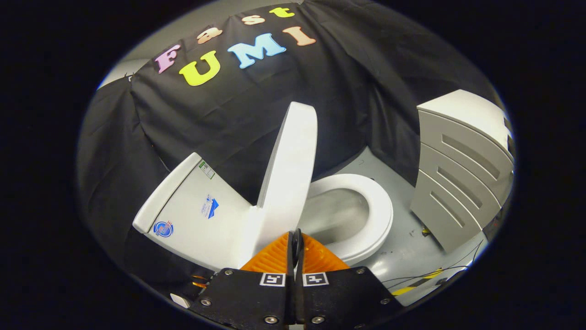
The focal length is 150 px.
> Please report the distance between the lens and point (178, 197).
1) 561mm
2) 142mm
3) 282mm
3) 282mm
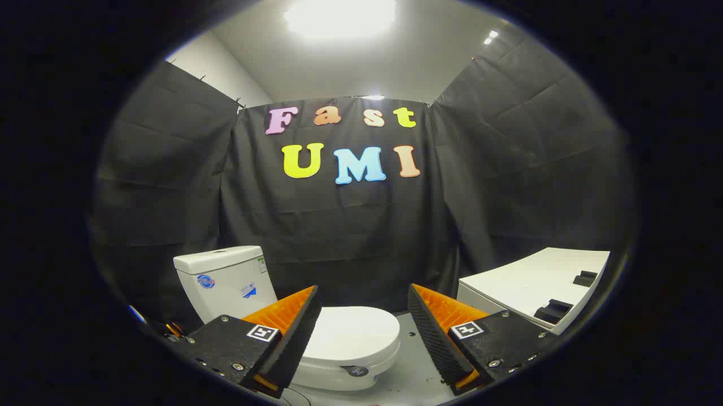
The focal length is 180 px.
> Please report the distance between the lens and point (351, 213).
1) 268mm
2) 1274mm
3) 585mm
2) 1274mm
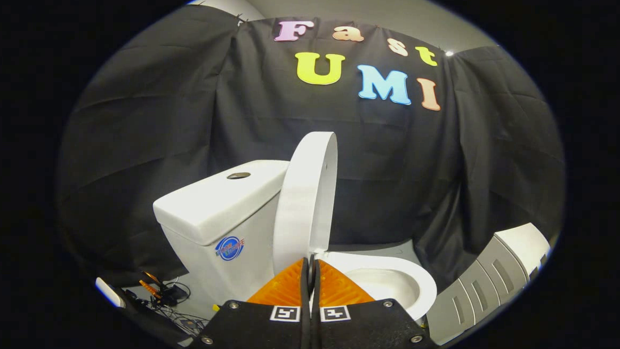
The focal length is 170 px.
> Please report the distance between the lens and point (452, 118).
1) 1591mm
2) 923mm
2) 923mm
